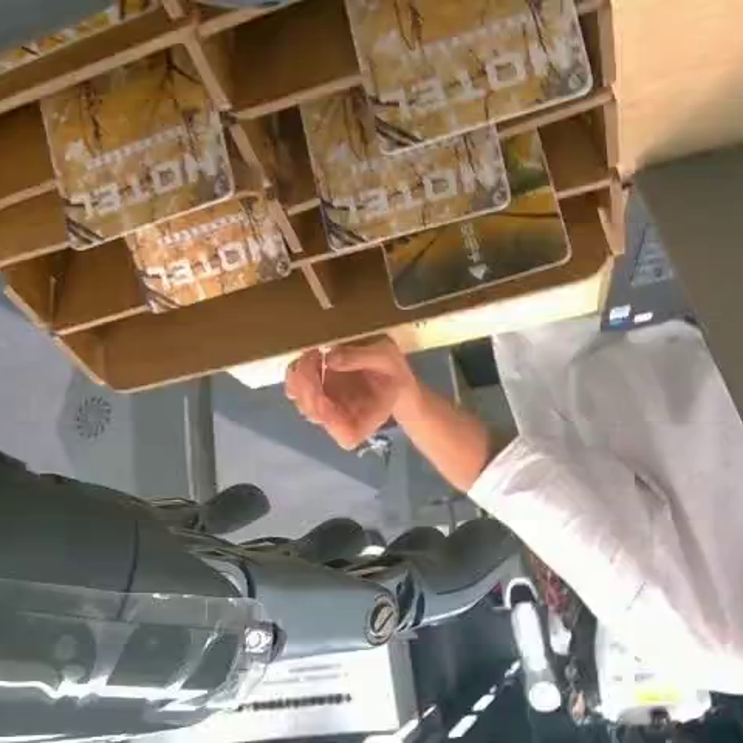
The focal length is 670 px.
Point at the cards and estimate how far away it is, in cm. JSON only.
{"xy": [136, 149], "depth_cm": 19.2}
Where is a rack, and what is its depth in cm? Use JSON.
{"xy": [220, 333], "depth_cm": 25.7}
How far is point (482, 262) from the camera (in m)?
0.210
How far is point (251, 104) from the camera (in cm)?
18.7
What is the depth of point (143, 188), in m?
0.192
